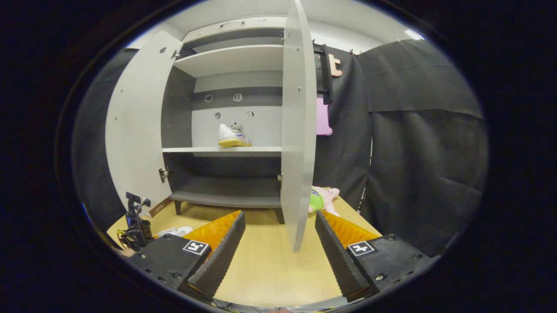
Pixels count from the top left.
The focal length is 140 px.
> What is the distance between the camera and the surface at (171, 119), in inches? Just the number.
17.2
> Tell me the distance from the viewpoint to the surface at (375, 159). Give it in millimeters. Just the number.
921
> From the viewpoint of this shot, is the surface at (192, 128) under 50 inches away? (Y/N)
Y.
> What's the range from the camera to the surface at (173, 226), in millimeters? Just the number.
371
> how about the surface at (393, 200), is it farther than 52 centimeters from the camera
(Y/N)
Y.
